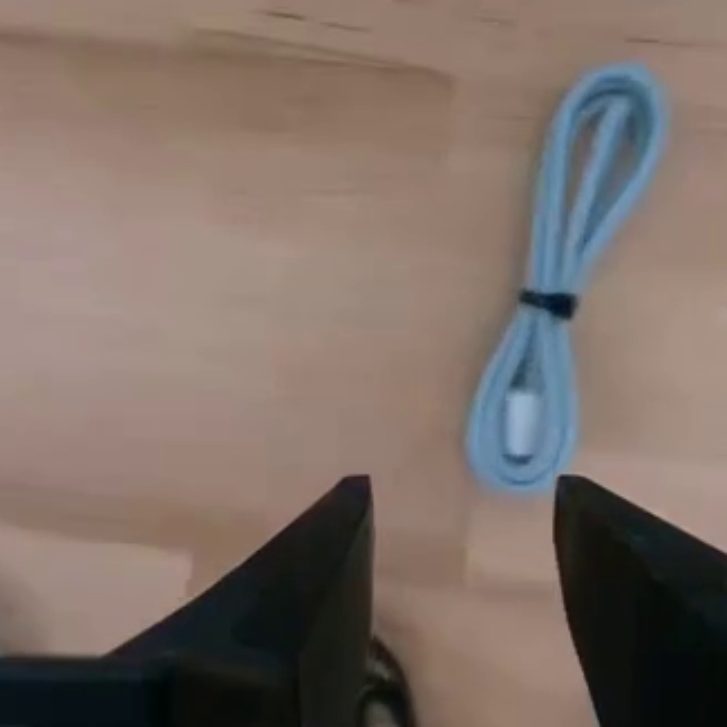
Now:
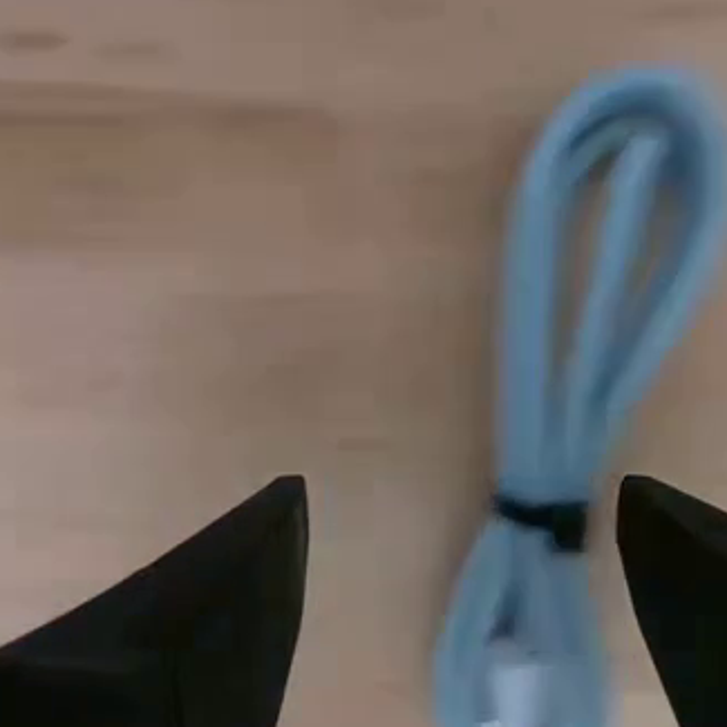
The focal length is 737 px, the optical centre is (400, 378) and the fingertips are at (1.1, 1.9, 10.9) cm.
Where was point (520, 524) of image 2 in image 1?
[535, 307]
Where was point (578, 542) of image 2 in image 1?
[568, 315]
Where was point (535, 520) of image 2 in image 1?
[544, 304]
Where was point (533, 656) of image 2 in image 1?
[532, 386]
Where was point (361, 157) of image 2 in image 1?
[461, 104]
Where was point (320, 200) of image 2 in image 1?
[435, 127]
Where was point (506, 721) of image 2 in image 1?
[514, 435]
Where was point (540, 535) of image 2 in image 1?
[546, 314]
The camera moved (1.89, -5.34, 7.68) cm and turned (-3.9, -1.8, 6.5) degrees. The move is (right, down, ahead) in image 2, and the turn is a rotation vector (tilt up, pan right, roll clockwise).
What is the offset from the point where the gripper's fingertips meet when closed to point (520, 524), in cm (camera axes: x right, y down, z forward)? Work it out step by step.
Same point in image 1: (535, 307)
Lens distortion: small
Without the rotation = (535, 307) rotated by (3.9, 1.8, -6.5) degrees = (549, 239)
Disparity in y = 239 - 524 = -285 px
Pixels from centre = 239 - 378 = -139 px
Depth = (focal length * move down - pixels from centre * move ahead) / disparity = (737 * (-5.34) - (-139) * 7.68) / (-285) = (-3935.58 - (-1067.52)) / (-285) = -2868.06 / (-285) = 10.1 cm
Right of the camera = (x - centre x) * depth / focal length = (520 - 400) * 10.1 / 737 = 1.6 cm
Down from the camera = (y - centre y) * depth / focal length = (524 - 378) * 10.1 / 737 = 2.0 cm
Offset = (right, down, depth) - fingertips = (1.6, 2.0, 10.1) - (1.1, 1.9, 10.9) = (0.5, 0.1, -0.8) cm
Would closing now pinch that exact spot? yes
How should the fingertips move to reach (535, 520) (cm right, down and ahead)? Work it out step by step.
Same point in image 1: (544, 304)
Lens distortion: small
Without the rotation = (544, 304) rotated by (3.9, 1.8, -6.5) degrees = (557, 235)
Disparity in y = 235 - 520 = -285 px
Pixels from centre = 235 - 378 = -143 px
Depth = (focal length * move down - pixels from centre * move ahead) / disparity = (737 * (-5.34) - (-143) * 7.68) / (-285) = (-3935.58 - (-1098.24)) / (-285) = -2837.34 / (-285) = 10.0 cm
Right of the camera = (x - centre x) * depth / focal length = (535 - 400) * 10.0 / 737 = 1.8 cm
Down from the camera = (y - centre y) * depth / focal length = (520 - 378) * 10.0 / 737 = 1.9 cm
Offset = (right, down, depth) - fingertips = (1.8, 1.9, 10.0) - (1.1, 1.9, 10.9) = (0.7, 0.0, -0.9) cm
Would closing now pinch that exact spot? yes
